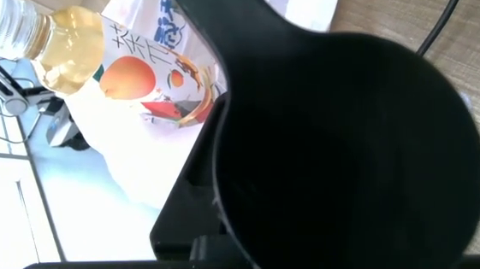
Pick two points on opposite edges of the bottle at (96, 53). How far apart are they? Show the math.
Actual size: about 5.6 cm
Edges: (80, 88), (112, 22)
Size in the image = sqrt((112 - 80)^2 + (88 - 22)^2) = 73 px
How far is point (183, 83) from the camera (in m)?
0.27
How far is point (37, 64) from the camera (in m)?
0.19
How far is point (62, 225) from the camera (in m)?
1.70
